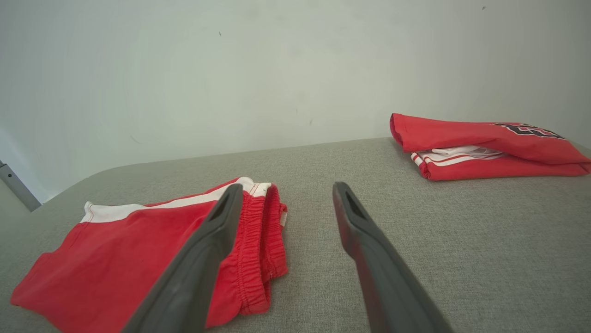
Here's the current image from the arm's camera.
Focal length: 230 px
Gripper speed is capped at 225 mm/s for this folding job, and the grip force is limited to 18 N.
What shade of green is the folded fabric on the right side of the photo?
It's red, not green.
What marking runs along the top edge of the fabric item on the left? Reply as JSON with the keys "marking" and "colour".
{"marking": "stripe", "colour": "white"}
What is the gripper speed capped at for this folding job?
The gripper speed is capped at 225 mm/s.
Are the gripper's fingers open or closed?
Open.
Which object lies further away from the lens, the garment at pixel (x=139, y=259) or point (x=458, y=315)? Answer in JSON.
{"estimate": "garment at pixel (x=139, y=259)"}
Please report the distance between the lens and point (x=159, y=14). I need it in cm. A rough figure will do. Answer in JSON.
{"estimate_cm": 52}
